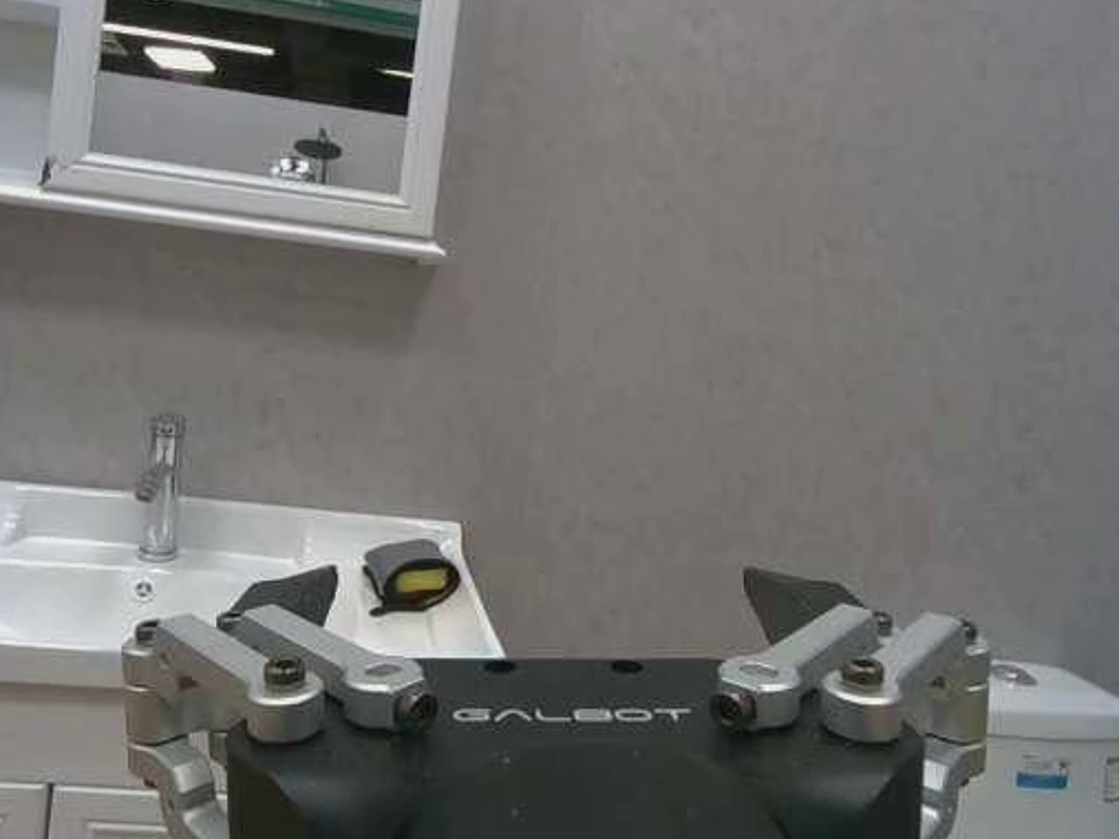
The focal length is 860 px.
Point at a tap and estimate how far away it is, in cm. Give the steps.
Location: (160, 484)
Endpoints: (154, 562), (162, 416)
Span in pixels = √((162 − 154)² + (562 − 416)²) = 146 px
Physical span ≈ 19.6 cm
Depth = focal length × physical span / span in pixels = 860 × 19.6 / 146 = 115.5 cm
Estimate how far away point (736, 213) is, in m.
1.29
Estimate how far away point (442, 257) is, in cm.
112.5
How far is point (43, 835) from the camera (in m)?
0.77
